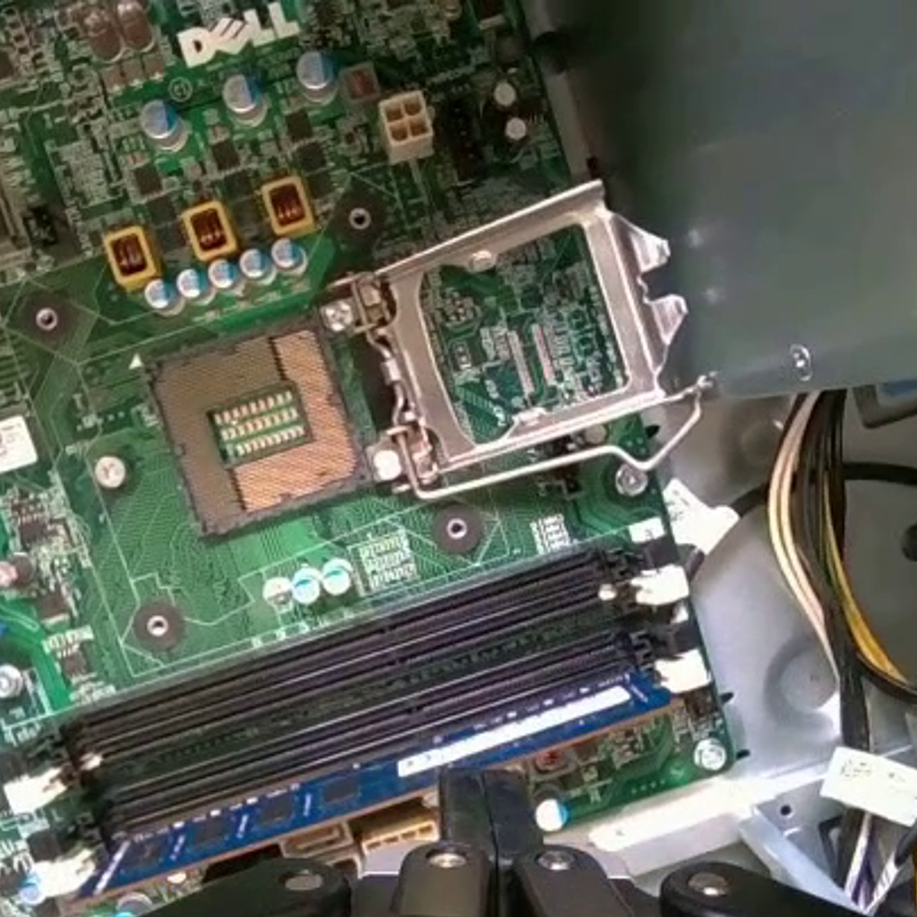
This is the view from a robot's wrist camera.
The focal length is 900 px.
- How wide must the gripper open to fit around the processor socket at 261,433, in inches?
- 1.6 in
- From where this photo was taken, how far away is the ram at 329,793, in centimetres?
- 19.9 cm
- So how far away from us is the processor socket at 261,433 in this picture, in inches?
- 8.2 in
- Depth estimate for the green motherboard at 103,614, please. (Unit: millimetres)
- 212 mm
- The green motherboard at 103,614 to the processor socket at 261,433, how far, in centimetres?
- 5.7 cm
